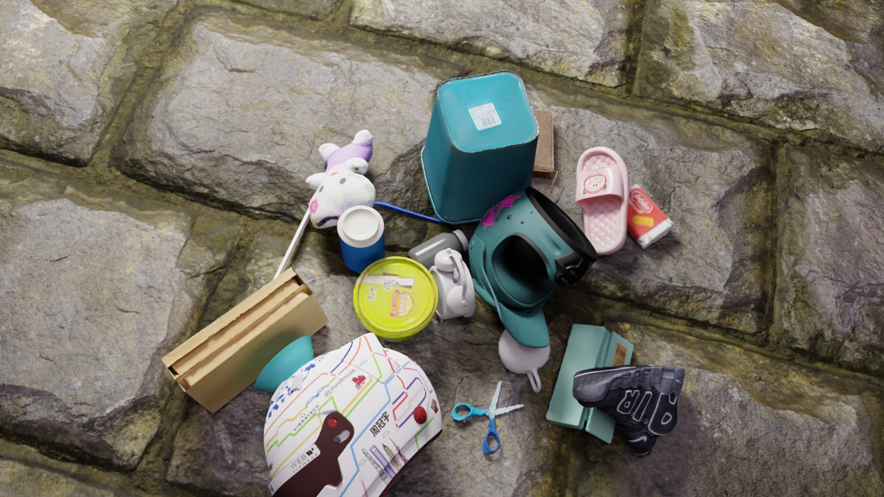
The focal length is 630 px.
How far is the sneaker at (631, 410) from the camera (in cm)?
104.4
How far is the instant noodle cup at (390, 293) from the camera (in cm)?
111.8
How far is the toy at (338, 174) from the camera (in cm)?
119.0
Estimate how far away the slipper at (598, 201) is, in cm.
122.6
